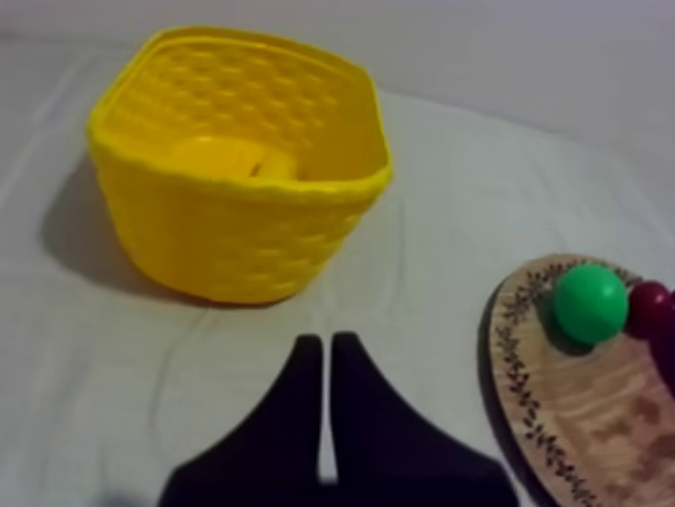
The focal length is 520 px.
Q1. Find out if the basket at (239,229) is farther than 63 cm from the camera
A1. No.

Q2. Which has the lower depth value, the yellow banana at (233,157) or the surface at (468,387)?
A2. The surface at (468,387).

